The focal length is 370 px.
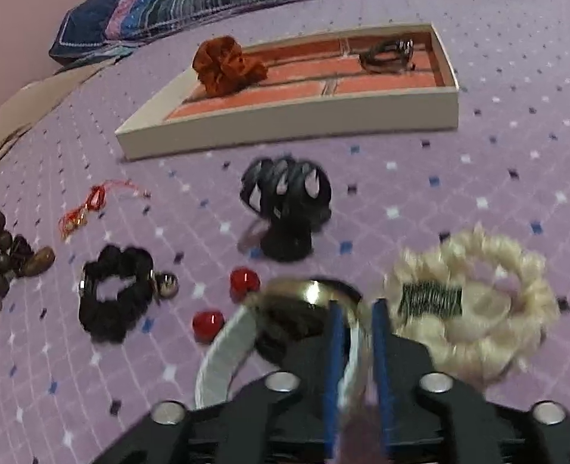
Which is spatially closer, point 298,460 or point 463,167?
point 298,460

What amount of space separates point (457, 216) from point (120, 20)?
1.445 m

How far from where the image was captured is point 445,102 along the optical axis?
250 millimetres

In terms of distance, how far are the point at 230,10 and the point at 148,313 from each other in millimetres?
1099

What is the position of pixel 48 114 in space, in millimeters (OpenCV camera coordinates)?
(-622, -283, 768)

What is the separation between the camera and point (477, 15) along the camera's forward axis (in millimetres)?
517

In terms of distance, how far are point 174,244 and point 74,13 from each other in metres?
1.524

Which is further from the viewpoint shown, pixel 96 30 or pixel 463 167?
pixel 96 30

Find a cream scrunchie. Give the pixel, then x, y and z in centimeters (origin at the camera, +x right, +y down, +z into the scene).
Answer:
(472, 300), at (7.9, 3.0, 14.1)

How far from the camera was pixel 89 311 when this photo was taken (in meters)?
0.193

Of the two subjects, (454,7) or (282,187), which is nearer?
(282,187)

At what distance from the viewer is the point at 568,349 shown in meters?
0.117

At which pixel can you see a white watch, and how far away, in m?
(233, 349), 0.136 m

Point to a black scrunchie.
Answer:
[114, 294]

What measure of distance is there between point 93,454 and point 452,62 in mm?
487

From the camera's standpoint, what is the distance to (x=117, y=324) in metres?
0.187

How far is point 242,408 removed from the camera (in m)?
0.069

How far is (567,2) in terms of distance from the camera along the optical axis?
57.6cm

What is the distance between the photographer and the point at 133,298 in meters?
0.193

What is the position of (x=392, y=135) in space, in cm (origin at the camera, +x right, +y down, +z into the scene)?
(8.4, -7.7, 27.7)

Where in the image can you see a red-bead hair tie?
(245, 281)
